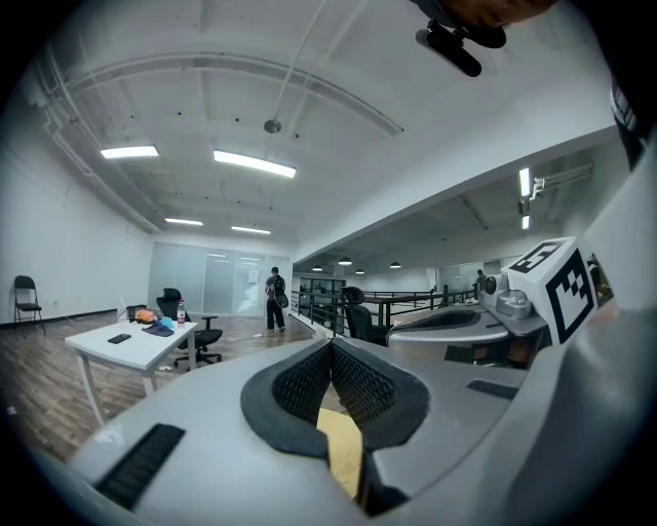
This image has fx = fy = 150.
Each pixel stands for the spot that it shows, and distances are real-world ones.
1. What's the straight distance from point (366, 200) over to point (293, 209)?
About 3.26 m, straight-line.
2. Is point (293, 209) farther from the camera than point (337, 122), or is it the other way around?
It's point (293, 209).
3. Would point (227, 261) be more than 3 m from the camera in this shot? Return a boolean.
True
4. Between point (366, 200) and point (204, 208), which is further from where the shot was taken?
Point (204, 208).
